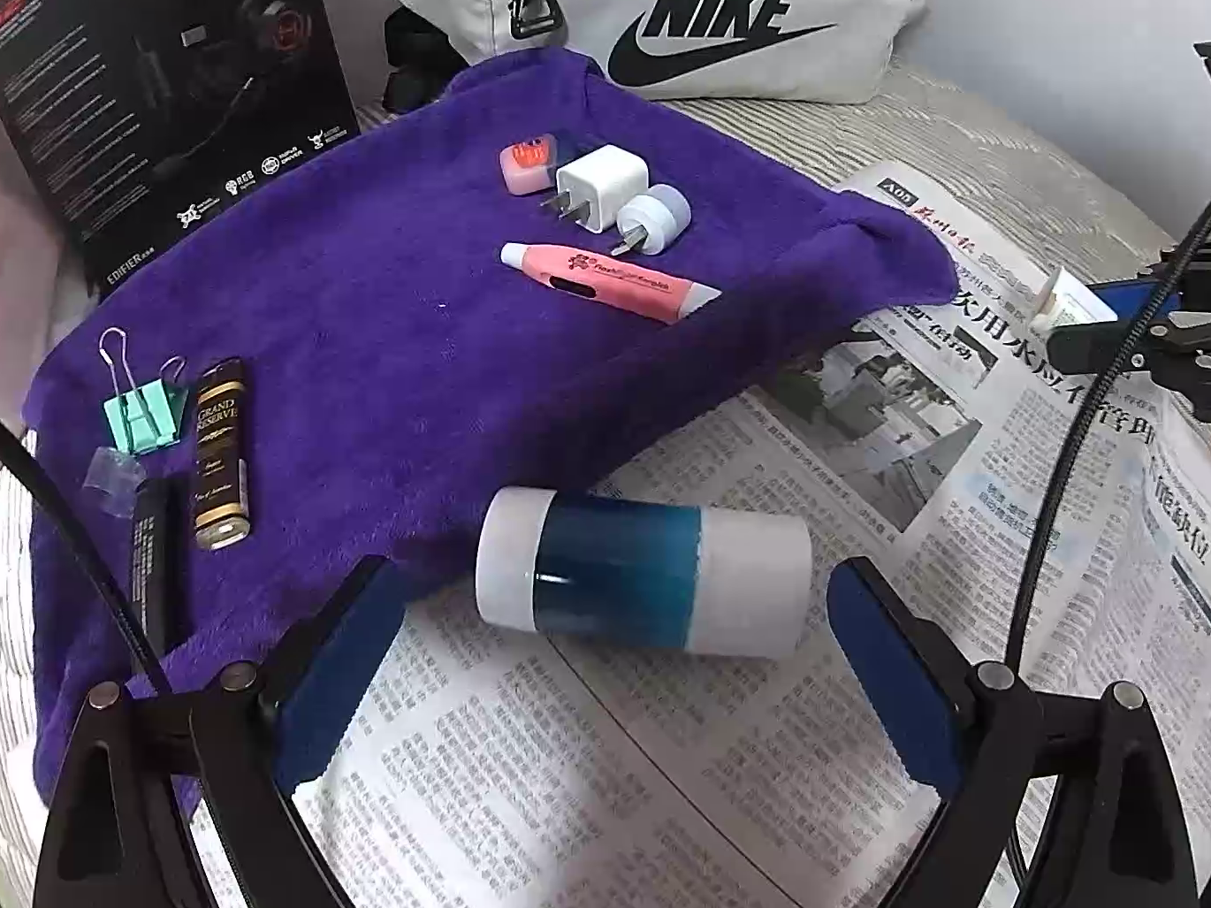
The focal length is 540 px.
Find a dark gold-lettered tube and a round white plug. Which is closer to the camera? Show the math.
Dark gold-lettered tube: pixel (221, 455), depth ≈ 15.4 cm
Round white plug: pixel (654, 218), depth ≈ 19.4 cm
Compare the depths: 15.4 < 19.4
Closer: dark gold-lettered tube
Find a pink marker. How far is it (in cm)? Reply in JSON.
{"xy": [608, 283], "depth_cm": 18.7}
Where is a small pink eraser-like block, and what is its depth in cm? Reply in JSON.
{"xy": [529, 165], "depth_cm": 22.5}
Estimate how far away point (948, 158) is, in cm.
27.5
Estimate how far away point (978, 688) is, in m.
0.062
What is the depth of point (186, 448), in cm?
16.6
